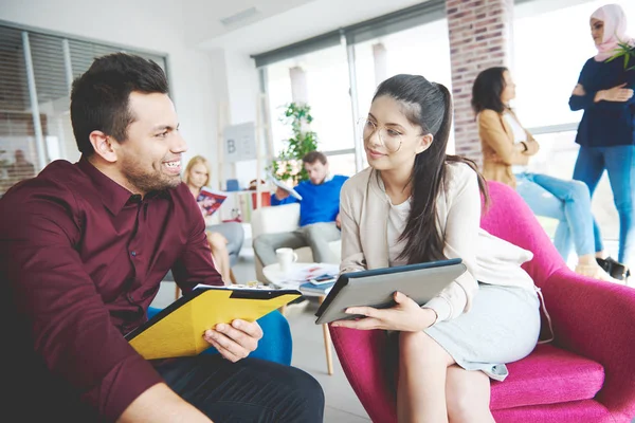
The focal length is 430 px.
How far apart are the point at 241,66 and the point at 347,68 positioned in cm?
169

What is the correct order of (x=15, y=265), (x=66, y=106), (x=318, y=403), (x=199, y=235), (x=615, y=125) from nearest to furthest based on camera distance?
(x=15, y=265), (x=318, y=403), (x=199, y=235), (x=615, y=125), (x=66, y=106)

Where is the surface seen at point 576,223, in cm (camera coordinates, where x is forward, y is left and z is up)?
(280, -169, -8)

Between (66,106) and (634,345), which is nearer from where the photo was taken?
(634,345)

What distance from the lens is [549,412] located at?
111 centimetres

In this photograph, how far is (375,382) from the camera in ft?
3.85

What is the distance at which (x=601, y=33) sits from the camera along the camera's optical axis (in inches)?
114

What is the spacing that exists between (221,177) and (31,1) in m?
2.83

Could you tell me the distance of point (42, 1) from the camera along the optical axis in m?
4.64

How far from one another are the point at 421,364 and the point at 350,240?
0.50 m

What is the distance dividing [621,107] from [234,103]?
480 cm

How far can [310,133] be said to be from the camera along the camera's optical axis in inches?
235

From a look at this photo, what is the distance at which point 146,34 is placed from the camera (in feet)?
18.1

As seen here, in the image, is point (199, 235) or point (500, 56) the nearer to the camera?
point (199, 235)

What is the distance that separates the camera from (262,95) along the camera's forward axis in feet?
19.5

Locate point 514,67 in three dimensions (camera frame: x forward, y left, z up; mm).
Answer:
(4426, -2033, 1488)

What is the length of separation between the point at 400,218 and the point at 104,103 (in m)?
0.88

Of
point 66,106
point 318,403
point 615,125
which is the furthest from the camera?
point 66,106

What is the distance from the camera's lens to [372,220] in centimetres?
136

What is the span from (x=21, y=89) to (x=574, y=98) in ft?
17.4

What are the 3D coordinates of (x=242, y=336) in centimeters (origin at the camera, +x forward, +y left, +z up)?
(101, 18, -30)

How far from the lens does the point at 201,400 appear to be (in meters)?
1.05

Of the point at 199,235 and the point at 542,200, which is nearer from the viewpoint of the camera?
the point at 199,235
